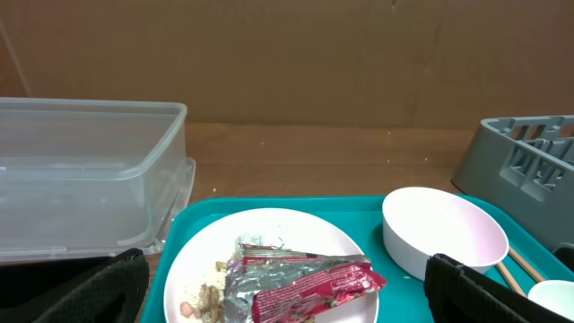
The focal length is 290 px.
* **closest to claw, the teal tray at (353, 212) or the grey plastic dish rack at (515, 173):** the teal tray
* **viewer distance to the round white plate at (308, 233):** 12.8 in
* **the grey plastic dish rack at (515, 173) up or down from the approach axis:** down
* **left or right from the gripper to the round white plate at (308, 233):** right
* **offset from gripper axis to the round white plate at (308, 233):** 0.9 in to the right / 5.6 in down
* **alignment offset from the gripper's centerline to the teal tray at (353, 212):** 3.3 in to the right / 6.0 in down
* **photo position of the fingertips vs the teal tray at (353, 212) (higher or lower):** lower
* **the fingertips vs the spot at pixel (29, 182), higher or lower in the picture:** lower
